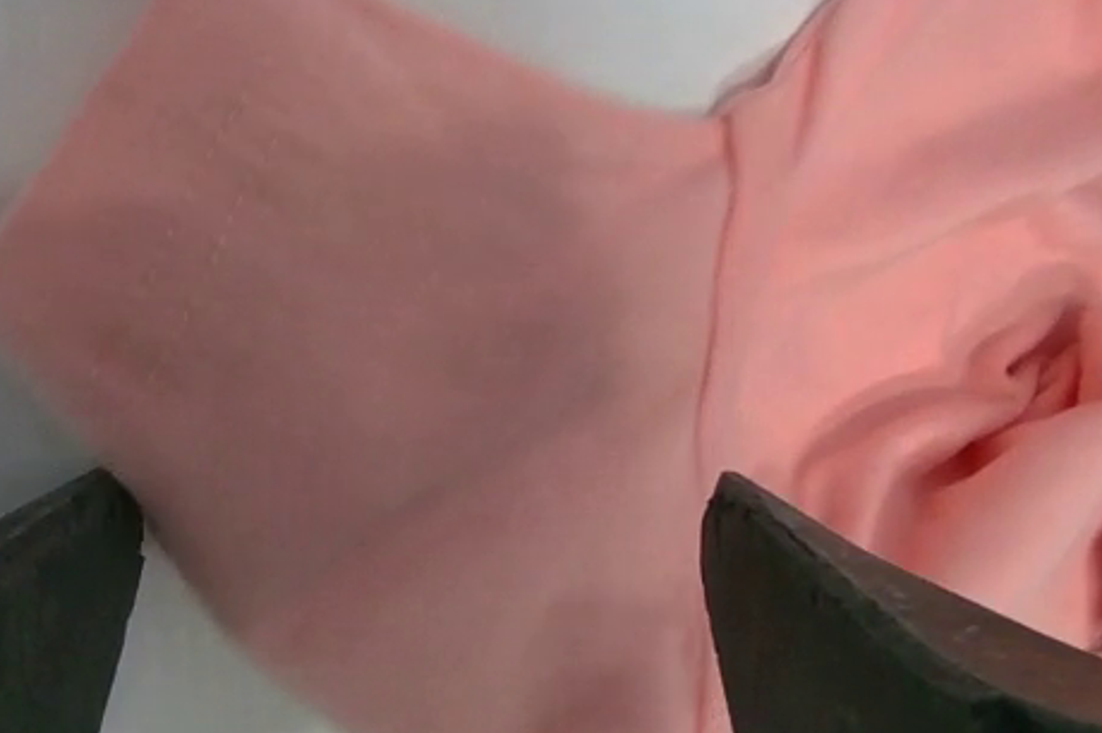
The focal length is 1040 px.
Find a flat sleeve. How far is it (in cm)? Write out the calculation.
Location: (406, 384)
Opposite edges: (269, 671), (512, 61)
Span in pixels = √((512 − 269)² + (671 − 61)²) = 657 px
Actual span ≈ 10.1 cm
Depth = focal length × actual span / span in pixels = 1040 × 10.1 / 657 = 16.0 cm
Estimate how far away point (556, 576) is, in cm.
17.7
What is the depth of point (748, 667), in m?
0.123
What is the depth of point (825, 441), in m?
0.228
